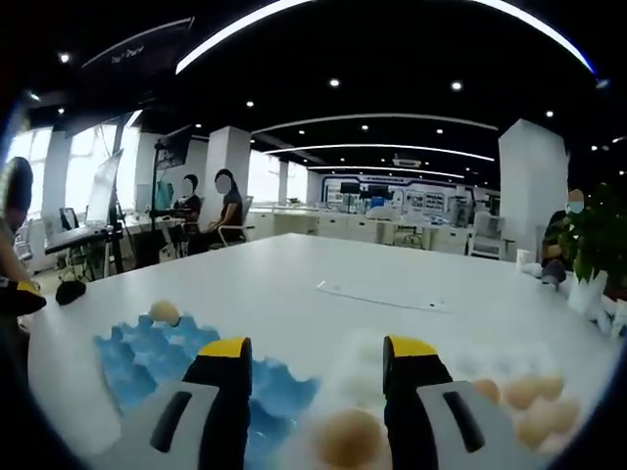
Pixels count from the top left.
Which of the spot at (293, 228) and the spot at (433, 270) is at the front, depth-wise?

The spot at (433, 270).

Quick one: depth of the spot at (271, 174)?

224.5 inches.

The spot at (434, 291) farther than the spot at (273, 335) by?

6.1 inches.

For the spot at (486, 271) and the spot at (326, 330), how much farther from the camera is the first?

10.5 inches.

